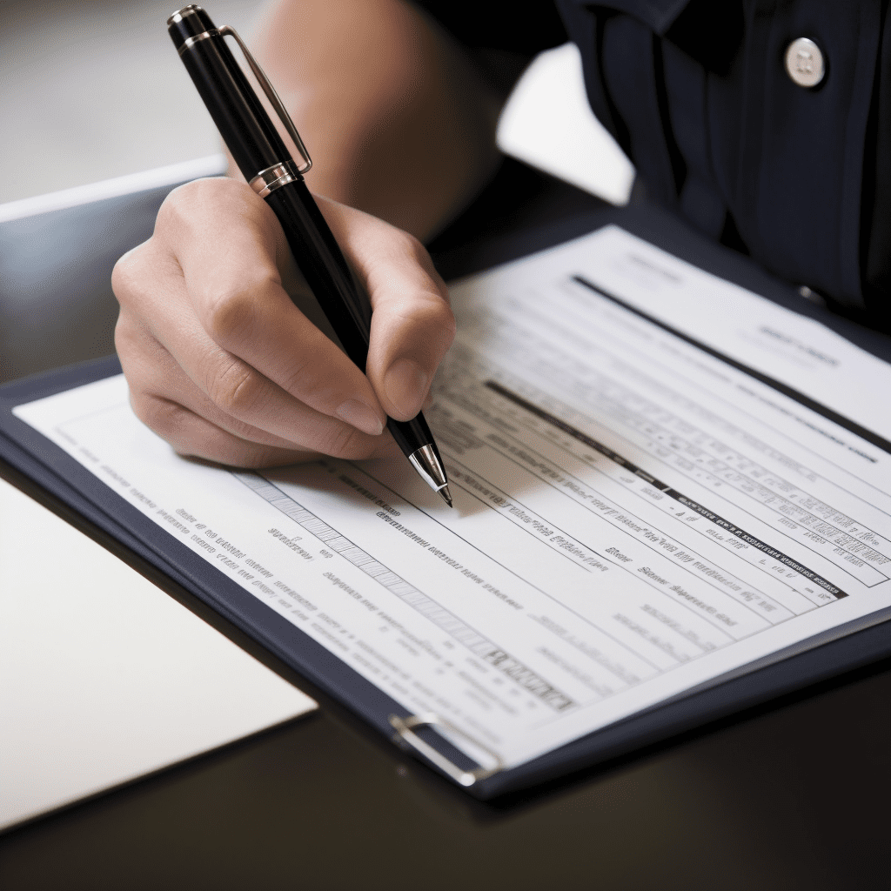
Which is further into the scene, the pen clip near (270,97) or the clipboard clip near (438,756)?
The pen clip.
Give the depth of the pen near (289,201) relative to the camera.
Approx. 37.6 centimeters.
How much is the width of the clipboard clip near (438,756)?
Approx. 0.8 centimeters.
